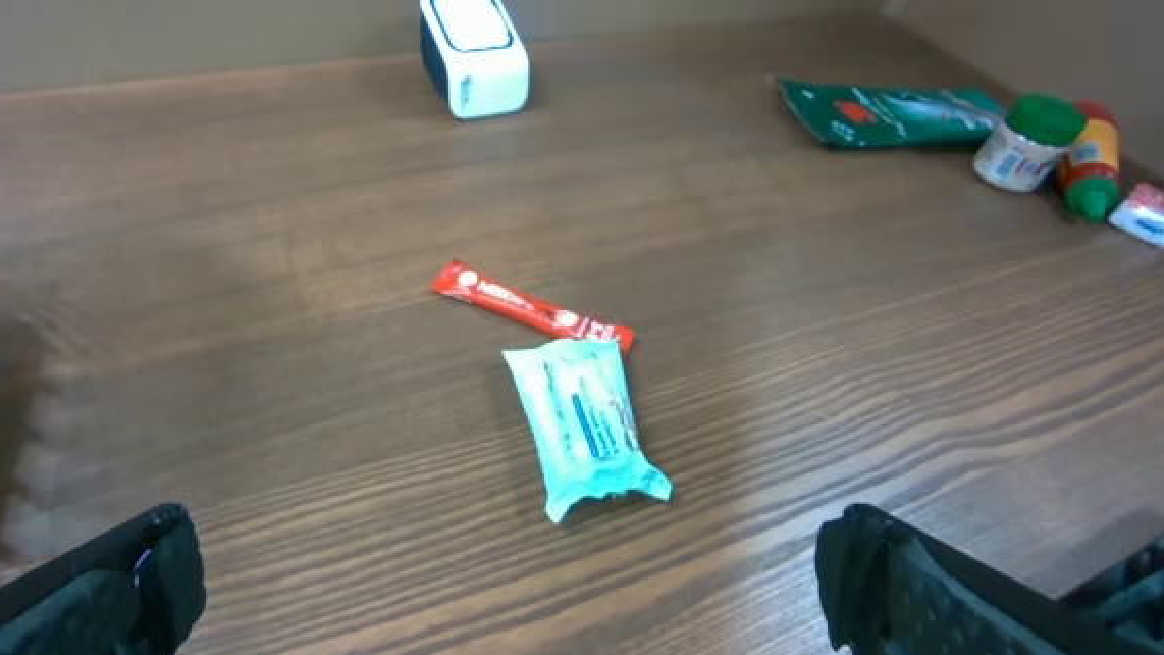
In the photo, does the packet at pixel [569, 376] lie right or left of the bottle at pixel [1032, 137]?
Left
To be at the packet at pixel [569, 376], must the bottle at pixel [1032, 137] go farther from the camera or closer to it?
Closer
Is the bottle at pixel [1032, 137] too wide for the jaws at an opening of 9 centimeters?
No
